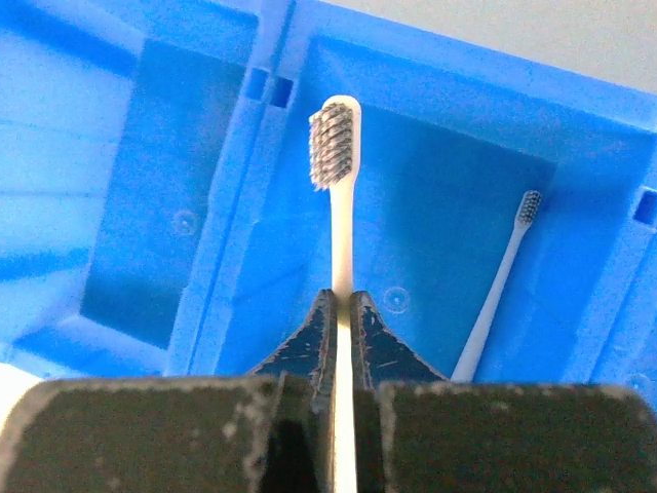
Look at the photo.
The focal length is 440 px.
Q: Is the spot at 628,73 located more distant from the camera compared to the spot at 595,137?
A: Yes.
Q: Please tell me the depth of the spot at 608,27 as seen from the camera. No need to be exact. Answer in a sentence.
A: From the lens, the spot at 608,27 is about 24 cm away.
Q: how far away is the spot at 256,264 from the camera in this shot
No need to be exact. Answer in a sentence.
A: From the lens, the spot at 256,264 is about 20 cm away.
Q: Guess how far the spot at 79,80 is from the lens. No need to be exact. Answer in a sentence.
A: Seen from the camera, the spot at 79,80 lies at a depth of 27 cm.
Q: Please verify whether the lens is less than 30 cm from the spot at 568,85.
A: Yes.
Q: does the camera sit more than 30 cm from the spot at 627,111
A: No.
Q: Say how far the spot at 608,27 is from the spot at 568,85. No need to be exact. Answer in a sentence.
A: The Euclidean distance from the spot at 608,27 to the spot at 568,85 measures 14 cm.
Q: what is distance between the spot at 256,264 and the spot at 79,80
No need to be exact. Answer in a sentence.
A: A straight line from the spot at 256,264 to the spot at 79,80 would be 17 cm long.
